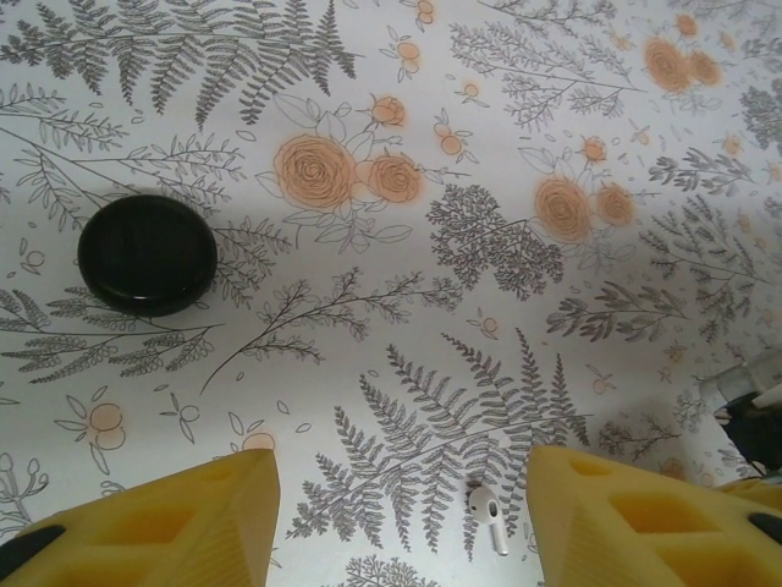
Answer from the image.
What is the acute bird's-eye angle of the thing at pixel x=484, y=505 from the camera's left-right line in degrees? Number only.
55

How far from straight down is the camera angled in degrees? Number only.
24

